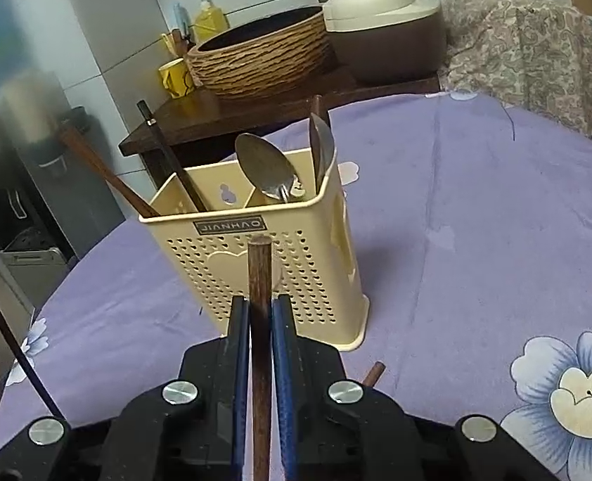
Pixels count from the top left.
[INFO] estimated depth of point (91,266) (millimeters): 568
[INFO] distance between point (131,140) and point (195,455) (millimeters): 1066
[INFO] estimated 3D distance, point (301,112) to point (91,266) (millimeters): 520
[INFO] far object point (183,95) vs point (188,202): point (183,95)
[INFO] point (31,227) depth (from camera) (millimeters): 1020
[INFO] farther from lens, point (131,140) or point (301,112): point (131,140)
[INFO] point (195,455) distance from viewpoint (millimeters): 65
